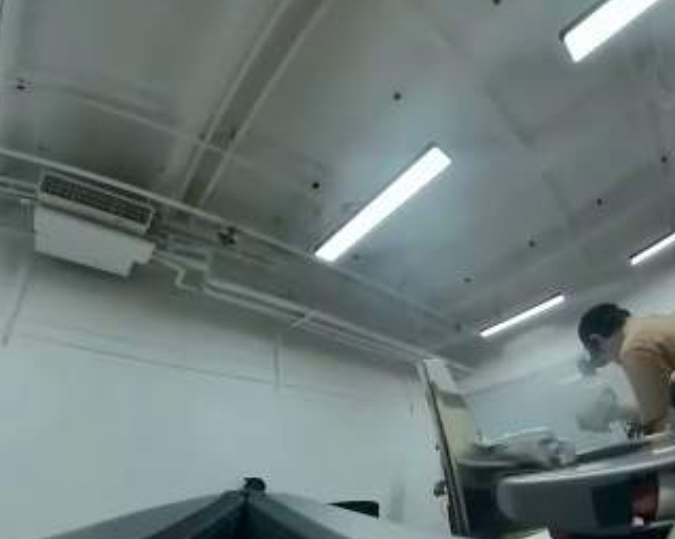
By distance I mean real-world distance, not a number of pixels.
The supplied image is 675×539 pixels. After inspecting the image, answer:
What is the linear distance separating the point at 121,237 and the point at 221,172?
85.60 inches

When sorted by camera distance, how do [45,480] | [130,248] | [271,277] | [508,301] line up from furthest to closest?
1. [508,301]
2. [271,277]
3. [130,248]
4. [45,480]

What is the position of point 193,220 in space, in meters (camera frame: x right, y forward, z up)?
(-3.012, 6.504, 1.156)

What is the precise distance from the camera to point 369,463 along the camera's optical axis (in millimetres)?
7891

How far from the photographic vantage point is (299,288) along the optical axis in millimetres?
8673

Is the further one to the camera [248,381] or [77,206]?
[248,381]

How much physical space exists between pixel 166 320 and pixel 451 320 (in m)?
8.193

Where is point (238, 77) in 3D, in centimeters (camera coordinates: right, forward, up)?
(-125.8, 432.3, 283.1)

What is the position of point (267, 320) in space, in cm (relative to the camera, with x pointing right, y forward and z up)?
(-180.0, 819.4, -130.7)

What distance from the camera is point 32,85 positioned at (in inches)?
138.90

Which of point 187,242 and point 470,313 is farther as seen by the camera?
point 470,313

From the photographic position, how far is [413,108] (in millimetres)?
6095

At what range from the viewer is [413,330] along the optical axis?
11.742 metres

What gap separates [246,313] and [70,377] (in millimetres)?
4468

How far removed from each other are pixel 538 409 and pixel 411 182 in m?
10.332

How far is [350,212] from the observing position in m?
7.823

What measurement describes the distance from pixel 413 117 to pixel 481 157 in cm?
197.9

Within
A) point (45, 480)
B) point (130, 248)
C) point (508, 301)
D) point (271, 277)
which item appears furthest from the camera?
point (508, 301)

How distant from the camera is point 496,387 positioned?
1194.2cm

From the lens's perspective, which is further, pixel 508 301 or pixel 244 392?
pixel 508 301

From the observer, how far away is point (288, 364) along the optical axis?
25.767 ft

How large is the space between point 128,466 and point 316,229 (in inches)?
264.66

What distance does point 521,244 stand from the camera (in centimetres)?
973.6
